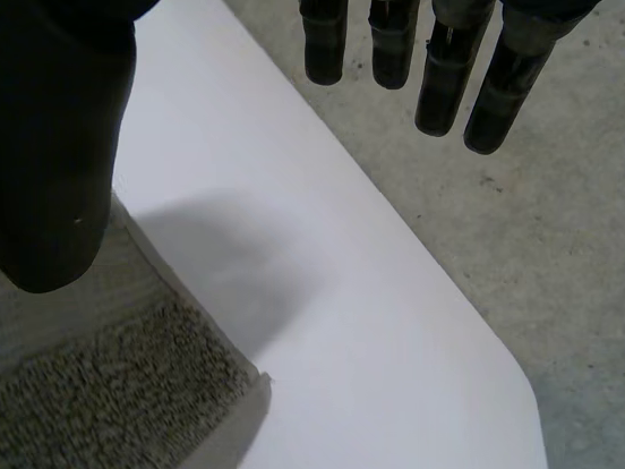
Pick the nearer of the point at (565, 462) and the point at (615, 60).
the point at (615, 60)
Tell me how far into the scene the point at (617, 377) sits, measured from the camera. In metres, please.
0.528 meters
distance the point at (615, 60) and the point at (336, 159)
In metres, please.
0.298 meters
